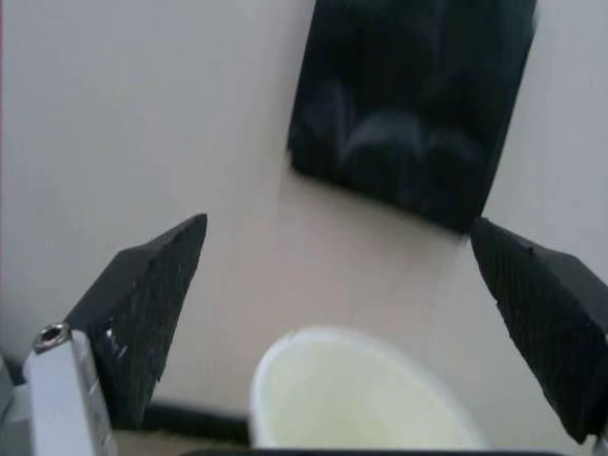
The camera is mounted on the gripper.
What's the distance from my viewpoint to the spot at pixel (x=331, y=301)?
around 23.6 inches
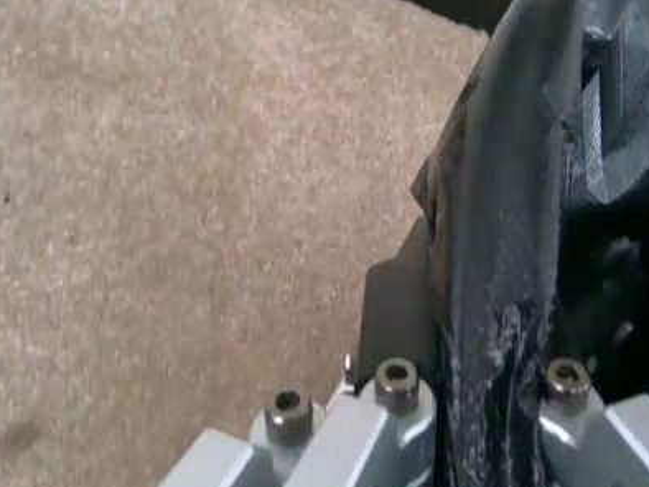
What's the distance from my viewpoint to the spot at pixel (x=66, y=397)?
around 11.6 inches
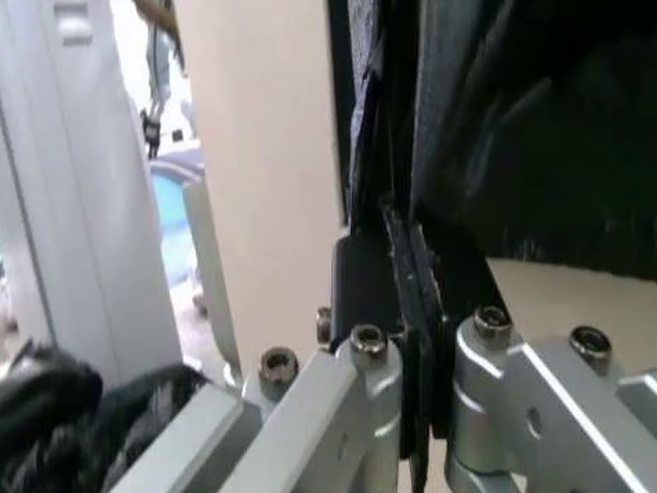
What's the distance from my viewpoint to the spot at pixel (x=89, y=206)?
around 46.6 inches
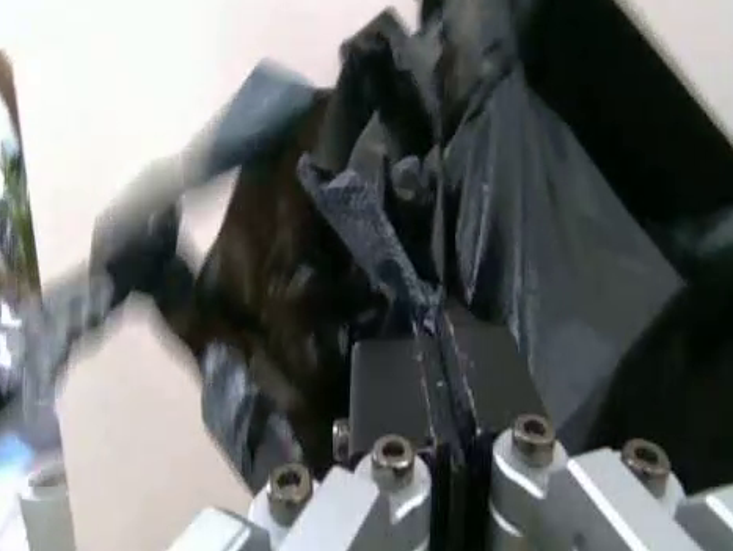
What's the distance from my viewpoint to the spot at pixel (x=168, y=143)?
around 21.1 inches
